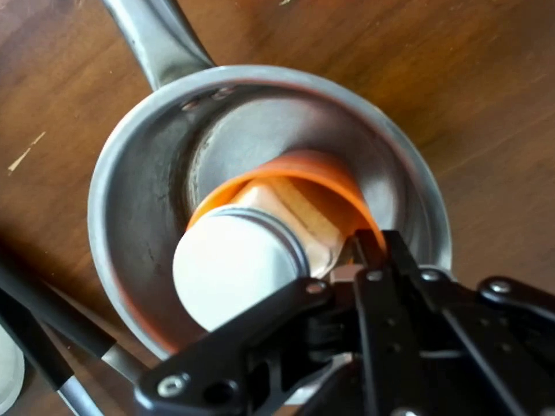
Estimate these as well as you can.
which farther point (341,38) vs point (450,341): point (341,38)
point (373,262) depth: 13.8 centimeters
the pot seen at (143,173) range from camera: 20.8 centimeters
distance camera to point (504,211): 22.8 centimeters
